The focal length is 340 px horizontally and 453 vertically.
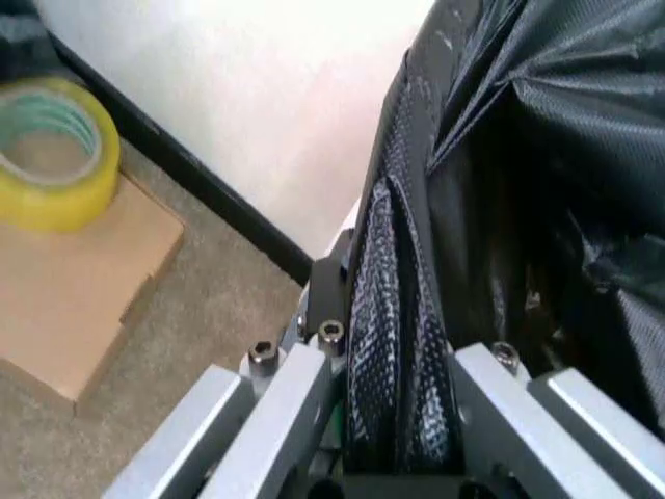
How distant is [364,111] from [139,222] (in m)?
0.28

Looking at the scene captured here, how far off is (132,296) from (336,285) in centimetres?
32.8

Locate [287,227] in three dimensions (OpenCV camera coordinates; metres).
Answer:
(-0.065, -0.028, 0.505)

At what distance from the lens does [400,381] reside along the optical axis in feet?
0.27

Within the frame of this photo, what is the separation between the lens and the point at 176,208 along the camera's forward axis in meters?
0.48

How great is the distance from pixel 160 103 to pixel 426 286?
45.9 cm

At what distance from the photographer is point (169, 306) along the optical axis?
43.3 centimetres

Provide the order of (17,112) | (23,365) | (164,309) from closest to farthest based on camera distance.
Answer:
(23,365) → (17,112) → (164,309)

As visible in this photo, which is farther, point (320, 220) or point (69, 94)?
point (320, 220)

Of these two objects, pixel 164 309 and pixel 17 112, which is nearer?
pixel 17 112

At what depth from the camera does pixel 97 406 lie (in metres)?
0.35

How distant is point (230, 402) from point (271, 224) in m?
0.44

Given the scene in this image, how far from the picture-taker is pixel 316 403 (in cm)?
7.9

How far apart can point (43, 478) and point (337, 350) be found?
37.0 cm

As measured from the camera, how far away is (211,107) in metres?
0.42

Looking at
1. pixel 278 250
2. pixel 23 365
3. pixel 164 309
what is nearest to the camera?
pixel 23 365

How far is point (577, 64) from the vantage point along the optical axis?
11.6 cm

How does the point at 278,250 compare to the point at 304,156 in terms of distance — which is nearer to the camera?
the point at 304,156

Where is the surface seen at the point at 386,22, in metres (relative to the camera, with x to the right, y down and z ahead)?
(0.053, -0.164, 0.318)

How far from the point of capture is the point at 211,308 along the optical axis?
46.3 cm

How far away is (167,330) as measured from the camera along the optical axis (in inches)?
16.59

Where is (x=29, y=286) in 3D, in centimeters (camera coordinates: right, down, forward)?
(-27.6, 2.4, 30.4)

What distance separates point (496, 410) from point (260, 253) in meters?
0.49
